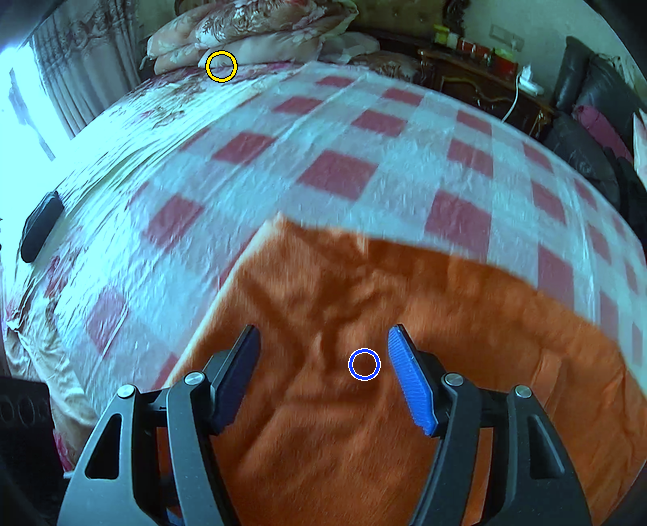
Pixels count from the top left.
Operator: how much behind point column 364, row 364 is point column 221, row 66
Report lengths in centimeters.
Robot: 70.4 cm
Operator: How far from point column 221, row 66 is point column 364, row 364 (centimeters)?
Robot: 134.7 cm
